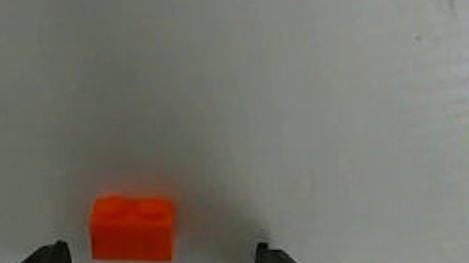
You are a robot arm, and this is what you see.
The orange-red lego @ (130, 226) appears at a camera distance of 5.5 in.
